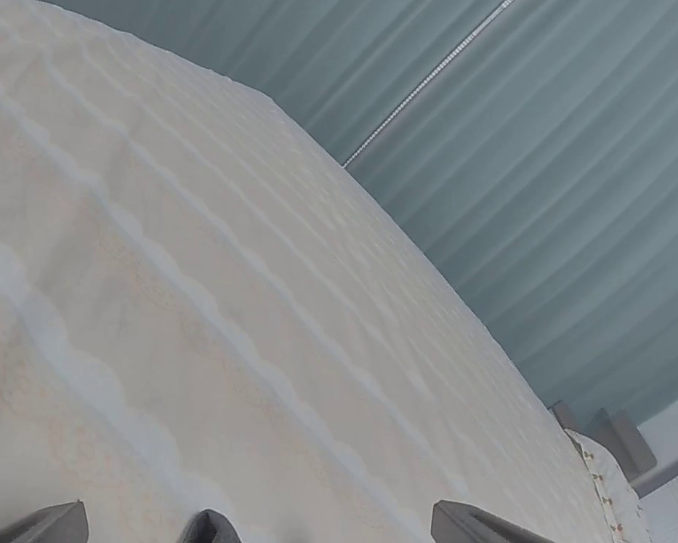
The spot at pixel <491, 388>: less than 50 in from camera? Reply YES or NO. YES.
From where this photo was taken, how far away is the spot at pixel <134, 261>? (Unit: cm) 16.0 cm.
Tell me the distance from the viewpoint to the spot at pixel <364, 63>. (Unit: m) 1.229 m.
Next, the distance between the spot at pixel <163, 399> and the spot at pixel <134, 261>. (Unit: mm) 73 mm.
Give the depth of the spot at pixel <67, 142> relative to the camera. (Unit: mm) 184 mm.
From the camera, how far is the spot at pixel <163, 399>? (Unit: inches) 4.8 in.
